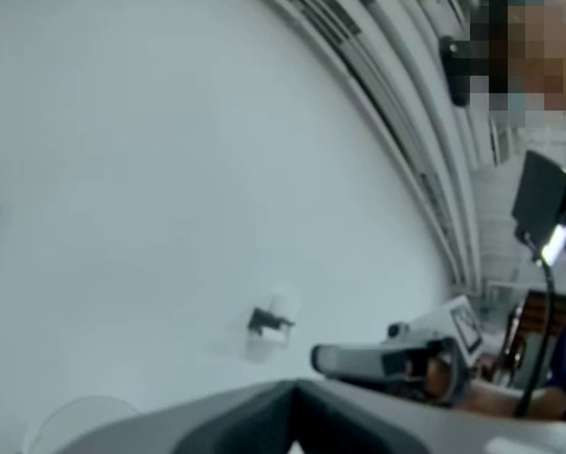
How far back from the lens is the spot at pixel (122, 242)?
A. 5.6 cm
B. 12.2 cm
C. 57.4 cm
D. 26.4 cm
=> C
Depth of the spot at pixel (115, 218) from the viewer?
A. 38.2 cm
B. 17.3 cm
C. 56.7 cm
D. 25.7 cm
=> C
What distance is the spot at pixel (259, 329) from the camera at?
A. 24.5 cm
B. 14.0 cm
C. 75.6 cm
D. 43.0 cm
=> C
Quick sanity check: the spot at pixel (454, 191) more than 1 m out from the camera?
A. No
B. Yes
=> B
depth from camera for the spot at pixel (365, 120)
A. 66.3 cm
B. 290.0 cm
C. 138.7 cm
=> C
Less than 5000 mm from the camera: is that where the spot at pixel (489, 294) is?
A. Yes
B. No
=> A
